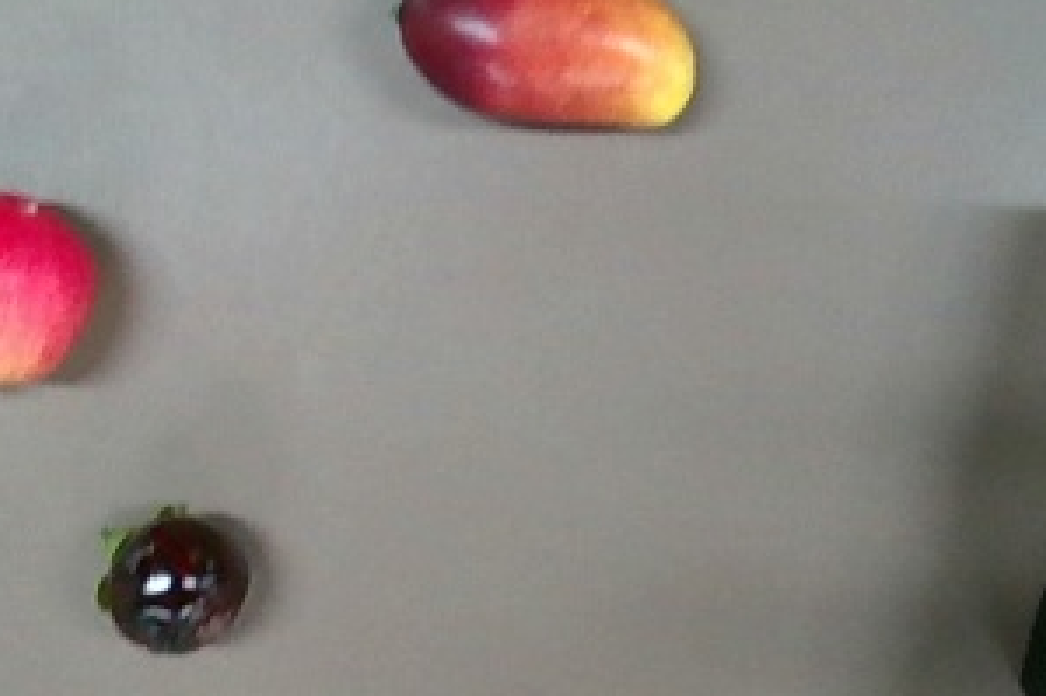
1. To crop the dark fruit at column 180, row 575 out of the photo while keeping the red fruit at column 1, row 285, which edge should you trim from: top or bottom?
bottom
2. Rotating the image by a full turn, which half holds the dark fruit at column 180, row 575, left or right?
left
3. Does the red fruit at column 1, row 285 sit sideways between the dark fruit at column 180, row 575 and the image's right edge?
no
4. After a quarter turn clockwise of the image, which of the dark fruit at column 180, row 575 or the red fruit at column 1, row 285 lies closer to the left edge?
the dark fruit
